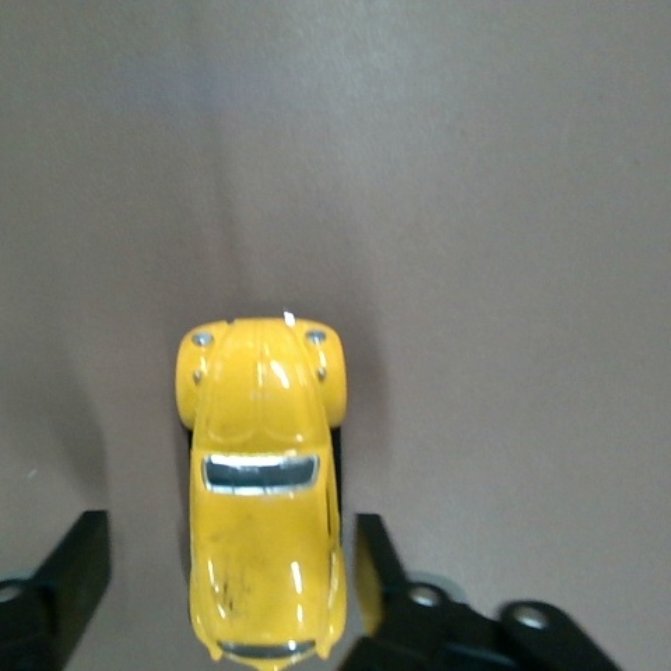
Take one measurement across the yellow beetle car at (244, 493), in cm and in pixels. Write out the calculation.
Actual size ≈ 3.8 cm
Opposite edges: (190, 497), (337, 488)
Apparent size = √((337 - 190)² + (497 - 488)²) = 147 px
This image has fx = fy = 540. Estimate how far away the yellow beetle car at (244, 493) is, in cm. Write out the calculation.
Depth = focal length × actual size / apparent size = 540 × 3.8 / 147 = 14.0 cm
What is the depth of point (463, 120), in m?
0.159
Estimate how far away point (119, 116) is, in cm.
16.0
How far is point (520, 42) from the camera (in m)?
0.156
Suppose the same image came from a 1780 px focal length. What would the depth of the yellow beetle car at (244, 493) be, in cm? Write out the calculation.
Depth = focal length × actual size / apparent size = 1780 × 3.8 / 147 = 46.0 cm
